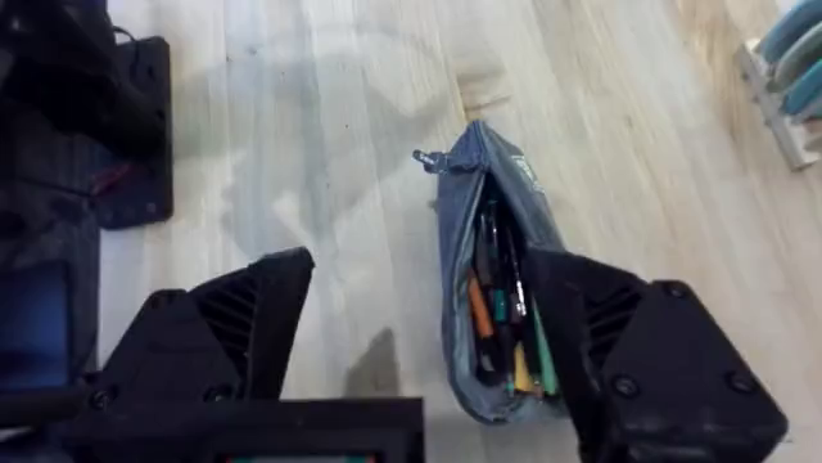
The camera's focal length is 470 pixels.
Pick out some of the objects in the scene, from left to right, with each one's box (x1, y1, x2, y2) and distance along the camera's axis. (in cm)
gray pencil case: [414, 121, 564, 423], 32.9 cm
orange pen: [468, 269, 493, 340], 36.4 cm
green pen: [530, 298, 559, 396], 34.2 cm
dish rack: [736, 40, 822, 170], 39.7 cm
blue plate: [759, 0, 822, 64], 39.1 cm

